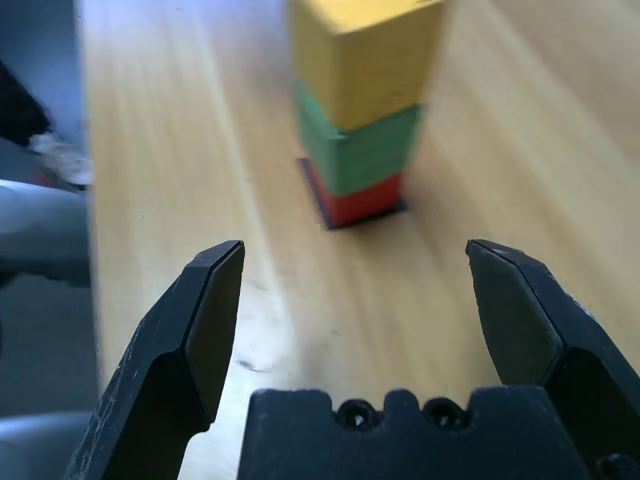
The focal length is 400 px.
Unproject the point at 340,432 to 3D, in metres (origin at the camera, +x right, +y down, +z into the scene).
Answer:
(0.004, 0.027, 0.056)

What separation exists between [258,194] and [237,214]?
0.055ft

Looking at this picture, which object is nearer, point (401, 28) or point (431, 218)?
point (401, 28)

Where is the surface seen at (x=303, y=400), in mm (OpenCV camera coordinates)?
(-2, 25, 60)

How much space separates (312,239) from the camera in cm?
20.9

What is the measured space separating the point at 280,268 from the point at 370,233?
5.1cm

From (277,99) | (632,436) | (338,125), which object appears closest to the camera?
(632,436)

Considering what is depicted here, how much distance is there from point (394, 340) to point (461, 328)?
0.106 ft

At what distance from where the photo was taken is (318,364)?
17.9cm

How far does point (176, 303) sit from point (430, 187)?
16.7cm

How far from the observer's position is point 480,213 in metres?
0.212

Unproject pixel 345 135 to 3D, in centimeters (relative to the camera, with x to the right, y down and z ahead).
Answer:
(1.2, -4.1, 15.5)

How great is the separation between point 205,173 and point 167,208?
0.098ft

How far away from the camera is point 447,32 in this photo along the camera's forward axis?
0.284m

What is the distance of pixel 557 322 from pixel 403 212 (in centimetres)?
14.0

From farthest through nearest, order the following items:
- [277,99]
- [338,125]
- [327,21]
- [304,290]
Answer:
[277,99] → [304,290] → [338,125] → [327,21]

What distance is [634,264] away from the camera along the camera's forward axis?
19.5cm

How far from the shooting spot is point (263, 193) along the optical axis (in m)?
0.223

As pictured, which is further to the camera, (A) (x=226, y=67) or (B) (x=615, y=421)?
(A) (x=226, y=67)

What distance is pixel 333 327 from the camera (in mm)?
187

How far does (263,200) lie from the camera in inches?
8.69

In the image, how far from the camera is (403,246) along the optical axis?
205 millimetres

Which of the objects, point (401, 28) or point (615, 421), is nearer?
point (615, 421)
